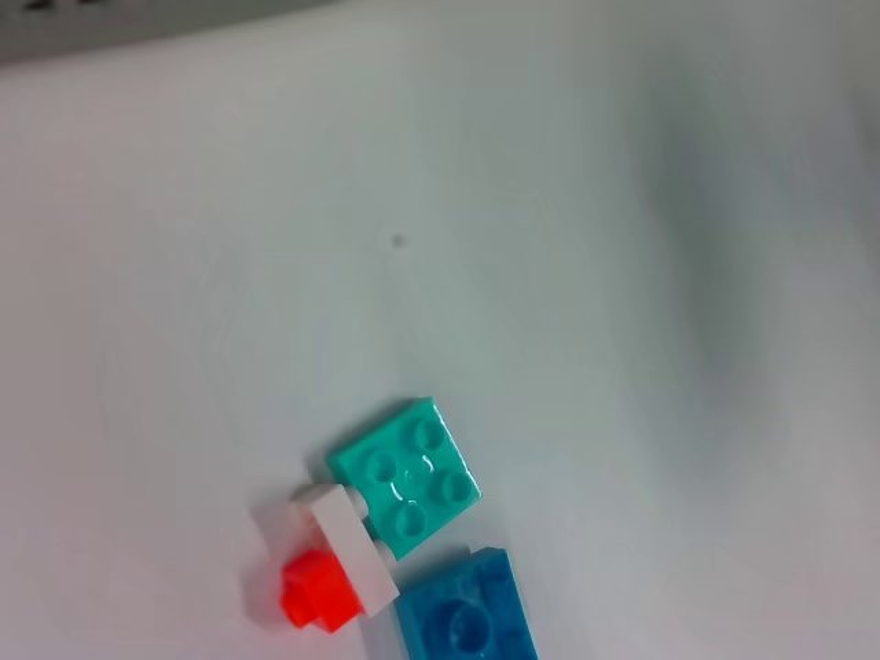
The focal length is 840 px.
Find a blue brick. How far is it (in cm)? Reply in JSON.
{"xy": [469, 626], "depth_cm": 21.7}
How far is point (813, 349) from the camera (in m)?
0.31
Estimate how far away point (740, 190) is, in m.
0.30
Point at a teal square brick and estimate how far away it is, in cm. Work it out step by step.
Pixel: (407, 476)
Edges: (367, 502), (454, 441)
Span in the image = sqrt((454 - 367)**2 + (502 - 441)**2) = 106 px
Physical span ~ 2.8 cm
Depth = focal length * physical span / span in the image = 840 * 2.8 / 106 = 22.2 cm
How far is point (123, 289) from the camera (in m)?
0.19
